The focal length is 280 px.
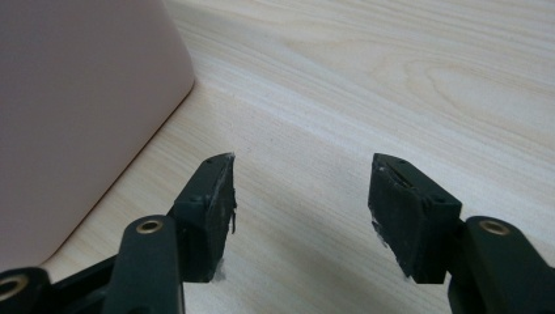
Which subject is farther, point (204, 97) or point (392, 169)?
point (204, 97)

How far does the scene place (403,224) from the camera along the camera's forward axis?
7.8 centimetres

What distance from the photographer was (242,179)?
0.148 meters

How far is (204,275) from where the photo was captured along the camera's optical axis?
75mm

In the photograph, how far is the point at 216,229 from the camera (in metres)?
0.080

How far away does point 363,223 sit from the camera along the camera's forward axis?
131 millimetres

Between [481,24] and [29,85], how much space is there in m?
0.236

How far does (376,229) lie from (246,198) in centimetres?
6.3

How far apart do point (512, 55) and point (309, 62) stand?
0.116 meters

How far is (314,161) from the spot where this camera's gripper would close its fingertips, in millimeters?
38

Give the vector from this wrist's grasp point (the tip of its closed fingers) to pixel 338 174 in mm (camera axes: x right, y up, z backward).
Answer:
(22, 0, -31)

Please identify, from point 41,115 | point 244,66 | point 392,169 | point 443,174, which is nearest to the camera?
point 392,169

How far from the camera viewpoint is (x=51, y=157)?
120mm

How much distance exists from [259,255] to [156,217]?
7.1cm

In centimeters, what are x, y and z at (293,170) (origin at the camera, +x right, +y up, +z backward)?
(0.9, -0.7, -14.7)

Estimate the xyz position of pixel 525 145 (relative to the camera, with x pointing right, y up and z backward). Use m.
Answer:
(0.122, 0.006, -0.138)

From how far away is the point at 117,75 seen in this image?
0.130 meters

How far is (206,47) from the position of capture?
0.194 meters

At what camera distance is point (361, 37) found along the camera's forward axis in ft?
0.597

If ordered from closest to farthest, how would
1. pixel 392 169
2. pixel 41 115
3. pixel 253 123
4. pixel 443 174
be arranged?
1. pixel 392 169
2. pixel 41 115
3. pixel 443 174
4. pixel 253 123

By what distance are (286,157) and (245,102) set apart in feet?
0.146

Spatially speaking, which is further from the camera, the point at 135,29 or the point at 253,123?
the point at 253,123

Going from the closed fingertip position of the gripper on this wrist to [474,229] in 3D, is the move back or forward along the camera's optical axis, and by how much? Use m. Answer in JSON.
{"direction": "back", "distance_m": 0.047}

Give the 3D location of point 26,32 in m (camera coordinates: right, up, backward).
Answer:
(-0.084, 0.043, -0.096)

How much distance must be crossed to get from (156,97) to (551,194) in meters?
0.198

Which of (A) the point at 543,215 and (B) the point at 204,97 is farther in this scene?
(B) the point at 204,97

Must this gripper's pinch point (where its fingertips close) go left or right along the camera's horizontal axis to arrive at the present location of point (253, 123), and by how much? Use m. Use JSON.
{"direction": "left", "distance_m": 0.022}
